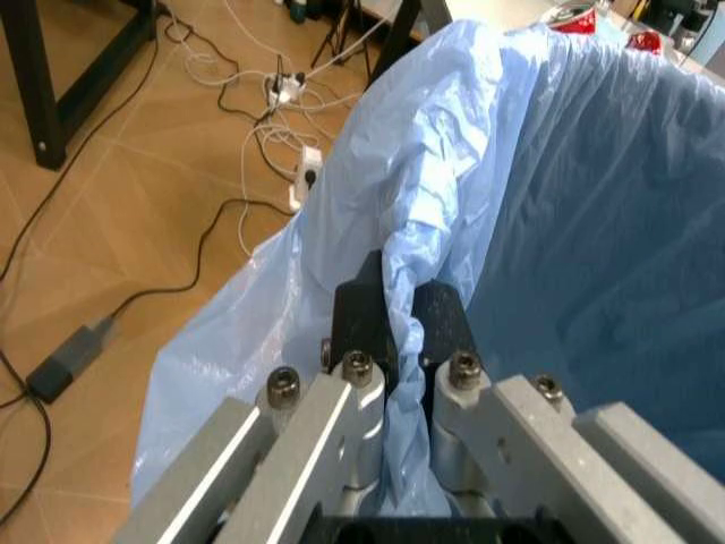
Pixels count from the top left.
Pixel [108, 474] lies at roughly 0.704 m from the camera.
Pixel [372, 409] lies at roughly 0.090 m from the camera.
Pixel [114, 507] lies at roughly 0.682 m from the camera.
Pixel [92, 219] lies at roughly 0.970 m from the camera.
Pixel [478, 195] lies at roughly 0.135 m from the camera.
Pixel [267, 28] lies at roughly 1.892 m from the camera.
